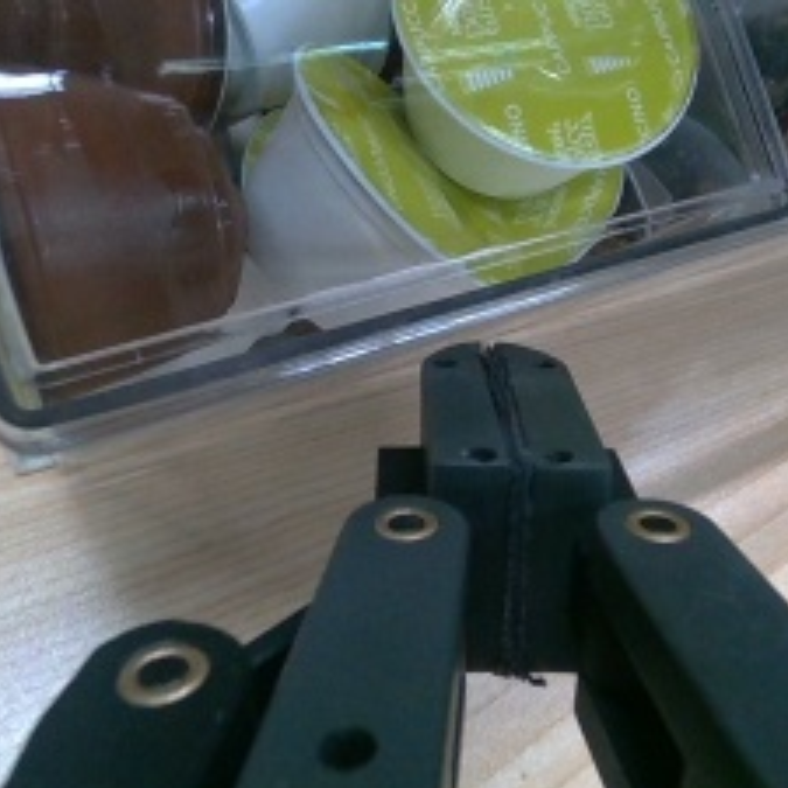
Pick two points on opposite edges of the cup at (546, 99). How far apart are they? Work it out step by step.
True span ≈ 4.8 cm
Endpoints: (408, 99), (688, 99)
Span in pixels = 688 − 408 = 280 px
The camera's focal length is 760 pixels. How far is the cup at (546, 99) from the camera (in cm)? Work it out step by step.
Distance = focal length × true span / span in pixels = 760 × 4.8 / 280 = 13.0 cm
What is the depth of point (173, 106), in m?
0.111
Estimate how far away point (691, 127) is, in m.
0.175
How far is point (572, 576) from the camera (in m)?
0.089
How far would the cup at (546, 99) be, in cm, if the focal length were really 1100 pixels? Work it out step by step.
Distance = focal length × true span / span in pixels = 1100 × 4.8 / 280 = 18.9 cm
